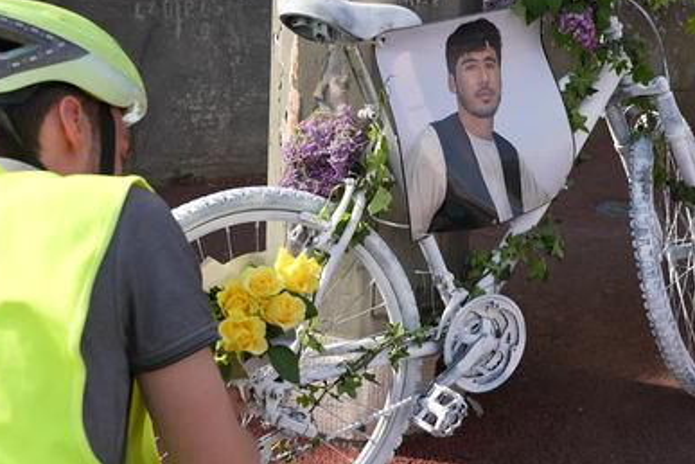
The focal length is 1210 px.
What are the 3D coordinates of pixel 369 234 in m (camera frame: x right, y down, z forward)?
(0.05, 0.01, 3.04)

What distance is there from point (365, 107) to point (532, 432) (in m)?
1.17

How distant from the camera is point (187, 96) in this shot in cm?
577

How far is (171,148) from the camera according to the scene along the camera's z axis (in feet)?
19.1

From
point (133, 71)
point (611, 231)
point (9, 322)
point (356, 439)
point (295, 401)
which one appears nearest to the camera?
point (9, 322)

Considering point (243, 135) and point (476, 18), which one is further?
point (243, 135)

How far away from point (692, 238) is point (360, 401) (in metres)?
1.27

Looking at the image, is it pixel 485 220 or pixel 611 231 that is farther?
pixel 611 231

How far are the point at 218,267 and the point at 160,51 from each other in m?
3.36

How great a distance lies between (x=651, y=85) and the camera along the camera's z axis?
3547 mm

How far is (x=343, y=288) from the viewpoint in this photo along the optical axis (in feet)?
11.0

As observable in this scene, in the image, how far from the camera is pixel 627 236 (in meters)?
5.48

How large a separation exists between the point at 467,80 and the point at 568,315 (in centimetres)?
164

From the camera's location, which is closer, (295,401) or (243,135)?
(295,401)

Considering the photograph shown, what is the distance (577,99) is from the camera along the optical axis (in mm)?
3401

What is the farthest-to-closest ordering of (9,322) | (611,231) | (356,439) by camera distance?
(611,231) → (356,439) → (9,322)

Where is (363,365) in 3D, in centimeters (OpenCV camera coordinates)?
(4, 34, 304)

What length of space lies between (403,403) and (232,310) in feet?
3.21

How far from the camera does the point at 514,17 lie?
3230mm

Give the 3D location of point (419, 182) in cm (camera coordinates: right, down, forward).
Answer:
(18, -13, 308)

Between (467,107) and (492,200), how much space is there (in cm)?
26

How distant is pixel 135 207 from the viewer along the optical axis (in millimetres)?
1644

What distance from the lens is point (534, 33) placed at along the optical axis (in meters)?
3.27
